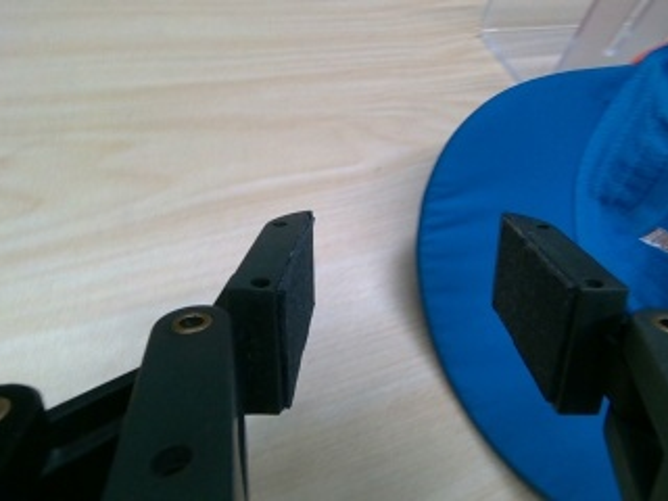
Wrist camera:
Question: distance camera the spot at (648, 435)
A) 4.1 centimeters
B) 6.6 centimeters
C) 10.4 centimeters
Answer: B

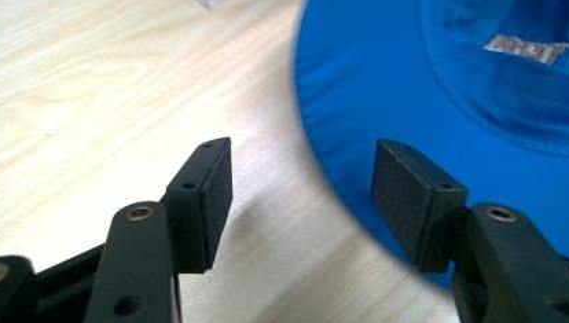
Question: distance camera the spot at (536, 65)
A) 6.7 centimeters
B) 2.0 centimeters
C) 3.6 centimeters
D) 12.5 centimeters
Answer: D

